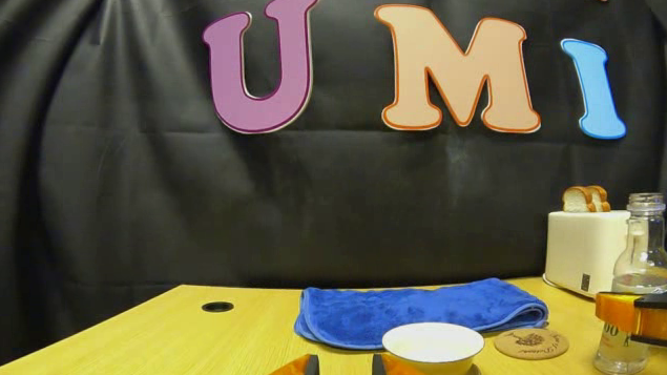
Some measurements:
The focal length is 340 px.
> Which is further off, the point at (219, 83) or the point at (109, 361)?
The point at (219, 83).
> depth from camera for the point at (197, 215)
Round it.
61 centimetres.
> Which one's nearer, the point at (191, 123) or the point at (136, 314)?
The point at (136, 314).
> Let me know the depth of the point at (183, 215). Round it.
60 centimetres.
